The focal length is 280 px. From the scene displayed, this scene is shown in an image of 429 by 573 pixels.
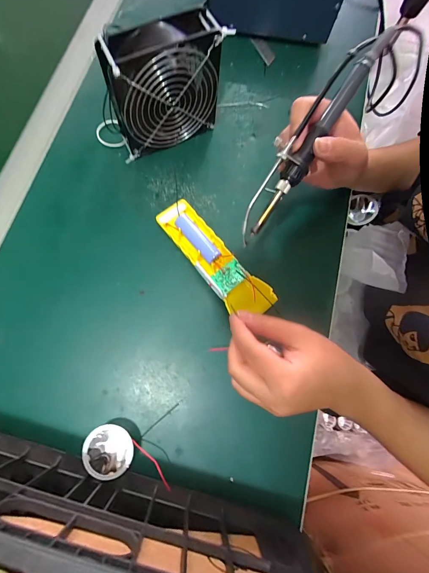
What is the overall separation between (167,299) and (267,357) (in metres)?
0.146

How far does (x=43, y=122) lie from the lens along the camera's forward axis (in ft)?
1.263

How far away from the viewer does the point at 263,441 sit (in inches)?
12.02

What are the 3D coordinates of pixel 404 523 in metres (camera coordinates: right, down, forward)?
(0.313, 0.391, 0.491)

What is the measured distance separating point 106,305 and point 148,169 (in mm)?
185

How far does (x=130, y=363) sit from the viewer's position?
30.9 centimetres

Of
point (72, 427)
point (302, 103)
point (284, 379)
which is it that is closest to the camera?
point (284, 379)

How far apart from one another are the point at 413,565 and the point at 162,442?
0.403 meters

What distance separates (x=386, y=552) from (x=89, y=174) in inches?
26.81

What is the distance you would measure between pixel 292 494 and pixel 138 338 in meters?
0.219

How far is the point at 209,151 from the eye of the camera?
38.2 centimetres

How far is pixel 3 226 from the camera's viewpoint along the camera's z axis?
1.128ft

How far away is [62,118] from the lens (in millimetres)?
398

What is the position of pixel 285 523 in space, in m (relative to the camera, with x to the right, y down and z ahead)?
(0.065, 0.219, 0.269)

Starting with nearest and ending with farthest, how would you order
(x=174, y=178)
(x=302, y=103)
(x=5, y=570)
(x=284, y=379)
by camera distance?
(x=5, y=570), (x=284, y=379), (x=302, y=103), (x=174, y=178)

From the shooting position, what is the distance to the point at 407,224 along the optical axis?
30.2cm

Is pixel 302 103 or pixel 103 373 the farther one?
pixel 103 373

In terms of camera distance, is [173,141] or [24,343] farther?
[173,141]

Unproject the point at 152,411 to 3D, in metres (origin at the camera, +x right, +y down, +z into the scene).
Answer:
(-0.066, 0.131, 0.296)

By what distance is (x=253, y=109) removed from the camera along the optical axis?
399mm

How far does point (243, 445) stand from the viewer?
0.301m

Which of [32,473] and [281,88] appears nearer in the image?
[32,473]

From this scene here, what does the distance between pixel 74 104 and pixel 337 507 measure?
0.836 metres
